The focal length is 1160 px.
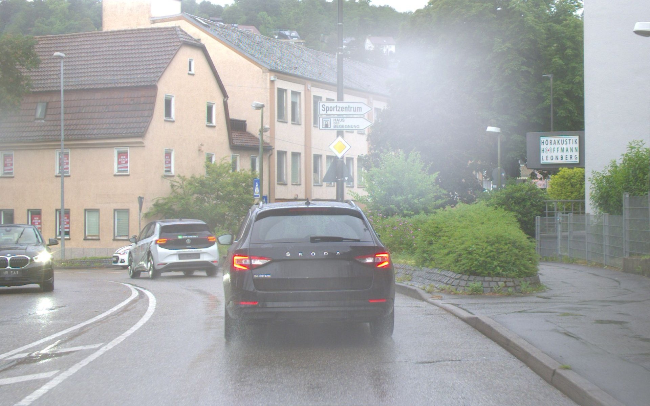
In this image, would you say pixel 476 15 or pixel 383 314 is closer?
pixel 383 314

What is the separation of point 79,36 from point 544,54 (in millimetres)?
25750

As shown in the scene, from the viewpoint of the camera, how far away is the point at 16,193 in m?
60.5

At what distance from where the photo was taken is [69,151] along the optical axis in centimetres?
5920

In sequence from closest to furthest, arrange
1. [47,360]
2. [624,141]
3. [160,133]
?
[47,360] → [624,141] → [160,133]

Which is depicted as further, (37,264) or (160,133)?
(160,133)

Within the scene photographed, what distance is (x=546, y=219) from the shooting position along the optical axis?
103ft

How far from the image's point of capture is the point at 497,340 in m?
12.2

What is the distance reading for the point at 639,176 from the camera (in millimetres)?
24003

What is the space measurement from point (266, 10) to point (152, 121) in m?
29.0

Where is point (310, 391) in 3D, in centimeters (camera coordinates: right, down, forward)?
(-9, 146, 888)

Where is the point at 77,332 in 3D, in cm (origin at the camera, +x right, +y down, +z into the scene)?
(-285, 154, 1344)

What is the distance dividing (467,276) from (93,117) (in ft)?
143

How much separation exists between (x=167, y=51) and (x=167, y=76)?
2276 millimetres

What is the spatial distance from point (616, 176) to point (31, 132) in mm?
39472

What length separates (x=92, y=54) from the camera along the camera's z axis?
6150 cm

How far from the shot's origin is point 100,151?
191ft

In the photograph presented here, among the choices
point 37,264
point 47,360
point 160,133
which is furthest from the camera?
point 160,133

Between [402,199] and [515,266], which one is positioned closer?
[515,266]

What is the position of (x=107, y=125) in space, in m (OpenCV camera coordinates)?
(-10.76, -3.65, 57.93)

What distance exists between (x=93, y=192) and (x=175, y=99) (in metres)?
6.18

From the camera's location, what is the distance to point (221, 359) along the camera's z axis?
10801 mm

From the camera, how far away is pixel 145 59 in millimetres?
59490
